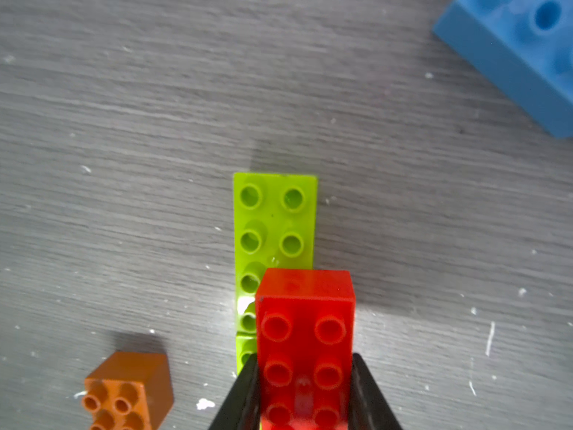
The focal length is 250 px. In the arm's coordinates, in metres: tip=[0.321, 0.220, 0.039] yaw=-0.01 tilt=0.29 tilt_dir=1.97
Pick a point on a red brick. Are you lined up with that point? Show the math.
Red brick: at (305, 329)
Spot straight below the gripper: (308, 365)
Offset right in the image ~ 0.001 m
Offset up in the image ~ 0.022 m
Image right, in the arm's axes = (cos(yaw), sin(yaw)) = (cos(-0.01), sin(-0.01)) = (1.000, -0.010)
Image up, in the arm's axes = (-sin(yaw), cos(yaw)) = (0.010, 1.000)
Move = offset right * image right + offset up * image up = 0.001 * (1.000, -0.010) + 0.022 * (0.010, 1.000) = (0.001, 0.022) m
New position = tip + move = (0.321, 0.220) + (0.001, 0.022) = (0.322, 0.242) m
Distance to move = sqrt(0.001**2 + 0.022**2) = 0.022 m
Lined up (within 0.02 m)? 0.022 >= 0.02, so no
